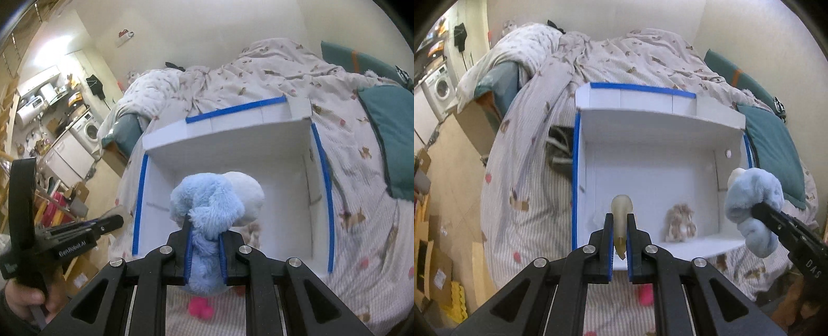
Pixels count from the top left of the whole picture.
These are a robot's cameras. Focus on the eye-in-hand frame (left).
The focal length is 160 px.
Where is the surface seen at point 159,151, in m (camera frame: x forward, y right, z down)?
(0.338, -0.101, -0.036)

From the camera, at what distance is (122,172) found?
1.020 metres

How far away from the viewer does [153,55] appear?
1.295 meters

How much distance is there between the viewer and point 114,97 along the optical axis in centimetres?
290.6

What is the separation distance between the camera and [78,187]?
166.9 centimetres

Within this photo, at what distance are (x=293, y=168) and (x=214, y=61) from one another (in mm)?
1484

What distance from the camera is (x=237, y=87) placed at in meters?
0.821

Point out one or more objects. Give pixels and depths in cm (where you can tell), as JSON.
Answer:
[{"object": "fluffy light-blue plush", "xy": [205, 198], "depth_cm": 10.6}, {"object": "box", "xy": [228, 133], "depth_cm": 27.0}, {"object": "pink soft toy", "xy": [200, 310], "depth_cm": 20.7}, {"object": "teal pillow", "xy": [392, 138]}]

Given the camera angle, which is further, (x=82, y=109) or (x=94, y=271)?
(x=82, y=109)

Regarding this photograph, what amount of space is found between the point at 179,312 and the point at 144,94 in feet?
3.123

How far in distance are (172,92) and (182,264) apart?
45.04 inches

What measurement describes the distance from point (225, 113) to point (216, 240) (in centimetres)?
45.1

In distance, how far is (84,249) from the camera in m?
0.098

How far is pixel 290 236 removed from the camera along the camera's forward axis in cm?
26.3

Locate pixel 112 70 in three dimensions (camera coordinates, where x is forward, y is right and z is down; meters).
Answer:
(1.341, -1.033, -1.109)

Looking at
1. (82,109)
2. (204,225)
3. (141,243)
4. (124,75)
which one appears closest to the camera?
(204,225)

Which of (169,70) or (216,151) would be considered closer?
(216,151)

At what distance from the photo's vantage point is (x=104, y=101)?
266.7cm
